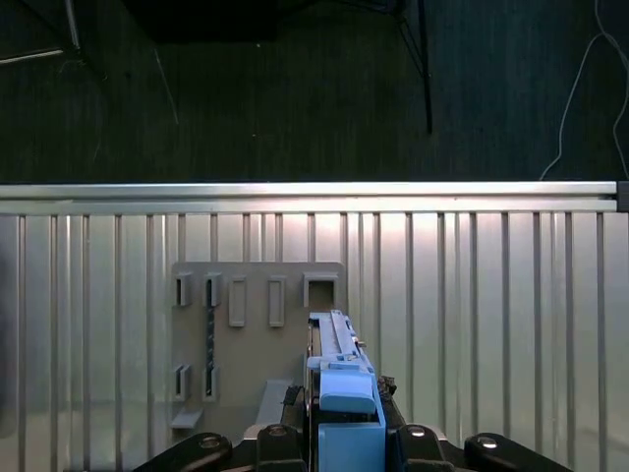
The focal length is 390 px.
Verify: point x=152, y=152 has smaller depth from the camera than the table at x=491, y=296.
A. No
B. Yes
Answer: A
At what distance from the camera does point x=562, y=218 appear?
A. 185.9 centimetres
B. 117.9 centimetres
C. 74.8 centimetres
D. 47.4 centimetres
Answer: D
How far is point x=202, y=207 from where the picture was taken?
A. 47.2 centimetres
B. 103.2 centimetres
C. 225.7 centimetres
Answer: A
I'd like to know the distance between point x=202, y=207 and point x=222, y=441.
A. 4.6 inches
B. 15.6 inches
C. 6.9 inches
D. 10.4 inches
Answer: B
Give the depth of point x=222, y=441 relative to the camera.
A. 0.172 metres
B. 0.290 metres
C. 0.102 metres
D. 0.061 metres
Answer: C
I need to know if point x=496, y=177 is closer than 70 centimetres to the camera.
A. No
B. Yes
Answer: A
